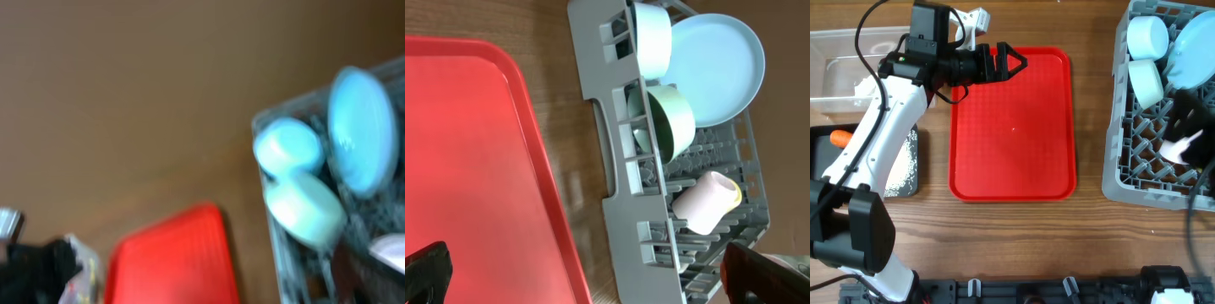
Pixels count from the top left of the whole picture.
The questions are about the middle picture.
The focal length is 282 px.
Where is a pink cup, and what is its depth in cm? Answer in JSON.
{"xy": [702, 203], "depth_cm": 42.7}
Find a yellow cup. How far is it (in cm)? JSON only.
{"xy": [738, 199], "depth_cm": 44.5}
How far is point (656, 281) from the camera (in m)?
0.37
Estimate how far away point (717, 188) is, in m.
0.42
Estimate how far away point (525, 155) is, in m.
0.34
